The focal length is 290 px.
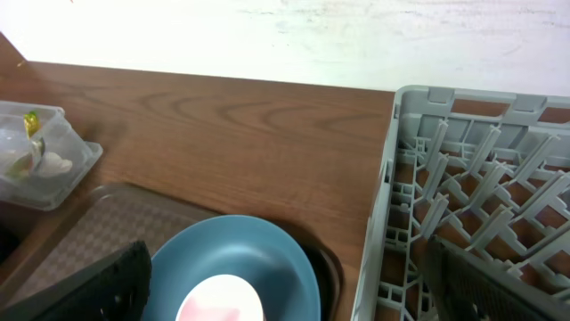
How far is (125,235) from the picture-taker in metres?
0.407

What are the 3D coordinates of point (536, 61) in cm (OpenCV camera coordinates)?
(36.0, -13.9, 40.5)

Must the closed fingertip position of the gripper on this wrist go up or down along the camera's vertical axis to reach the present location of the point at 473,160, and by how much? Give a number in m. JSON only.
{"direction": "up", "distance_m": 0.033}

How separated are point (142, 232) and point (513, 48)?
22.94 inches

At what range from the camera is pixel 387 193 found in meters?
0.278

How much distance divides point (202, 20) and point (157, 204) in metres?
0.347

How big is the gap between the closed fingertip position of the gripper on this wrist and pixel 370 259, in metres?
0.173

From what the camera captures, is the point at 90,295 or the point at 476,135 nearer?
the point at 90,295

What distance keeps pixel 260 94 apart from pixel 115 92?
14.02 inches

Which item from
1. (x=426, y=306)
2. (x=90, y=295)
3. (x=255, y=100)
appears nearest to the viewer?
(x=90, y=295)

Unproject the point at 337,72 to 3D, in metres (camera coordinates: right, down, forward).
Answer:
(0.102, -0.158, 0.528)

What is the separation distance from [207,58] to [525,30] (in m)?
0.535

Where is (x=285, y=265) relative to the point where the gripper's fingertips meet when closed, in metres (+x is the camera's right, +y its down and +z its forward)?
(0.004, 0.087, 0.238)

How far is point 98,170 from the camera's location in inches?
19.81

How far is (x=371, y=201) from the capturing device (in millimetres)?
387

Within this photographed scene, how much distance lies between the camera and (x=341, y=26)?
461 millimetres

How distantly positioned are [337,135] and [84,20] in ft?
2.068

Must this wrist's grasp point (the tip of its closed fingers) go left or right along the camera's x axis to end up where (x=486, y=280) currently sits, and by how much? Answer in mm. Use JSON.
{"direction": "right", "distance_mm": 48}

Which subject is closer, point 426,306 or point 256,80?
point 426,306

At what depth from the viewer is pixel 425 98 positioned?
1.224ft

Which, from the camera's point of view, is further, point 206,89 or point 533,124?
point 206,89

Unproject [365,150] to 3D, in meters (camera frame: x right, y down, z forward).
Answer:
(0.128, -0.014, 0.444)

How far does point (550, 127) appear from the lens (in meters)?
0.341

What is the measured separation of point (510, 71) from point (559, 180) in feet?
0.735

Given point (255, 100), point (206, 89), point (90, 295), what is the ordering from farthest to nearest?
point (206, 89) > point (255, 100) > point (90, 295)

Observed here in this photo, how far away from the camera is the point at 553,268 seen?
0.958 ft

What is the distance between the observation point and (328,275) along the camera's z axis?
0.327 m
